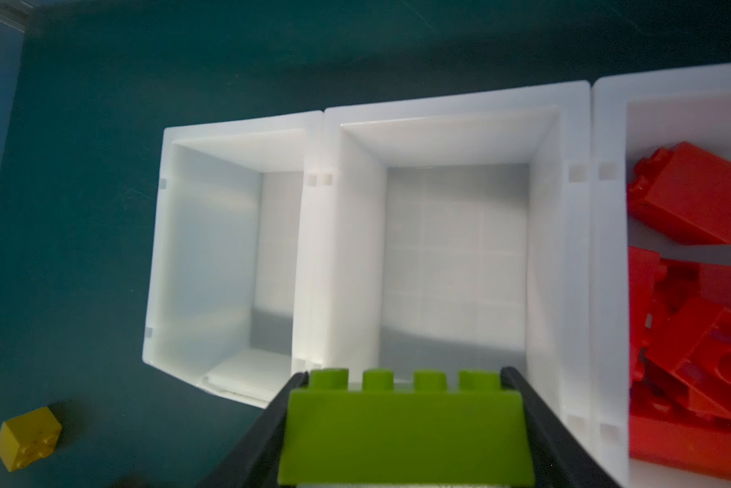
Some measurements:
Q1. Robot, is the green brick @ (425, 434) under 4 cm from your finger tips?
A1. Yes.

